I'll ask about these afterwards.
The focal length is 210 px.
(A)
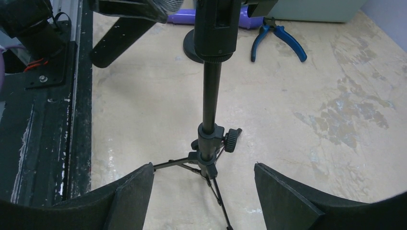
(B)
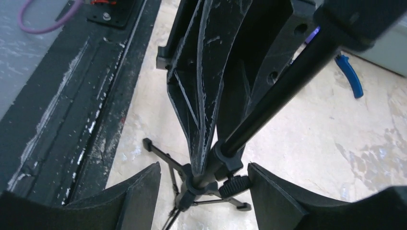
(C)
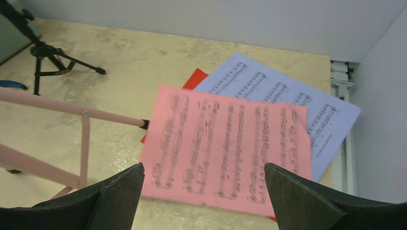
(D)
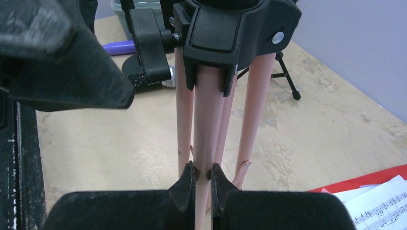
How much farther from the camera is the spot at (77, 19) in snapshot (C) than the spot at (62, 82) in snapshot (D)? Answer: 50.5 centimetres
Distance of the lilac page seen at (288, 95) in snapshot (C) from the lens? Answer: approximately 43.4 centimetres
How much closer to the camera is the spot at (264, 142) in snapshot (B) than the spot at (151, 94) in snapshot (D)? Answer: 14.3 centimetres
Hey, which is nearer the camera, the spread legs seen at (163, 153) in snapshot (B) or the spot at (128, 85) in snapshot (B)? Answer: the spread legs seen at (163, 153) in snapshot (B)
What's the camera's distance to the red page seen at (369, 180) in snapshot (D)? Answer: approximately 37.4 centimetres
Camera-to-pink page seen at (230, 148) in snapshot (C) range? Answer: approximately 38.7 centimetres
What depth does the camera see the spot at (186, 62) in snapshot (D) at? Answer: approximately 8.5 centimetres
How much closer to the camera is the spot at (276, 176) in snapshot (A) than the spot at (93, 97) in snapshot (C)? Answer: 36.7 centimetres
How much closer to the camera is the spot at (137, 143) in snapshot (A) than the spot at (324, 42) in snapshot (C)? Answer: 11.3 centimetres
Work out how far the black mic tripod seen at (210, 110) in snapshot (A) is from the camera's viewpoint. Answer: approximately 15.5 centimetres
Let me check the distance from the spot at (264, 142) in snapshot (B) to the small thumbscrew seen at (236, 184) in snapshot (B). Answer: approximately 22.4 centimetres
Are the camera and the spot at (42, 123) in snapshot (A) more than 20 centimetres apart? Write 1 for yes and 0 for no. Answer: 1
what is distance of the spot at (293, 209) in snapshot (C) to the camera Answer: approximately 9.9 centimetres
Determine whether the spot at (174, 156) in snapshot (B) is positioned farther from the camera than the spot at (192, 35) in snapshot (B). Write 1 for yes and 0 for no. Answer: 1
